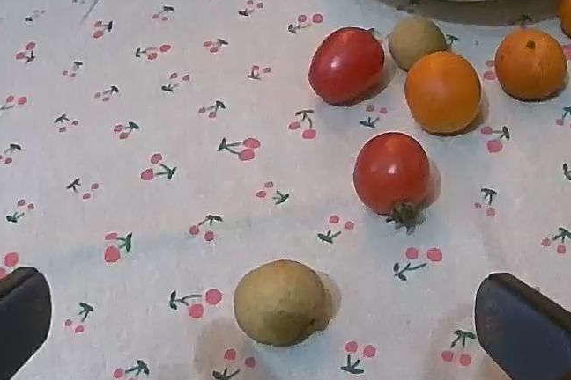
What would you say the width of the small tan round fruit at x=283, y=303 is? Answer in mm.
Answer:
Close to 33 mm.
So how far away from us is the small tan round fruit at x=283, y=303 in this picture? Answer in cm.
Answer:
Maybe 19.6 cm.
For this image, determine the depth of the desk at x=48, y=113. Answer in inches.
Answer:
It's about 12.2 in away.
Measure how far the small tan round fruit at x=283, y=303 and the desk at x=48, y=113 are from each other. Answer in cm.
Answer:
17.0 cm or so.
